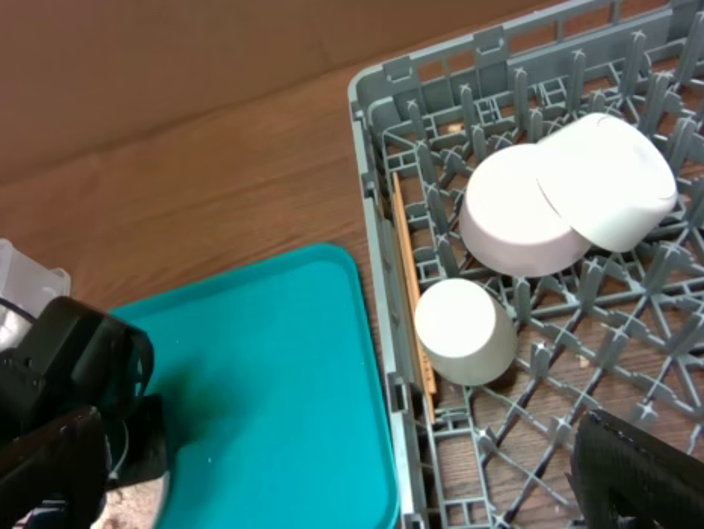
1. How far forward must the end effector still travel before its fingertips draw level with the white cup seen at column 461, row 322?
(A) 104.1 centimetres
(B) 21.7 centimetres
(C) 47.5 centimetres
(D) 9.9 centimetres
(B) 21.7 centimetres
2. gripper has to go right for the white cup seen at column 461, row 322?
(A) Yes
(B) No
(A) Yes
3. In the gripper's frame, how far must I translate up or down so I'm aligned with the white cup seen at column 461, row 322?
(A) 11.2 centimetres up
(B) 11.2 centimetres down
(B) 11.2 centimetres down
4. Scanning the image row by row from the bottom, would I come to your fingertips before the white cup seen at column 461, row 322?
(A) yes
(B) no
(A) yes
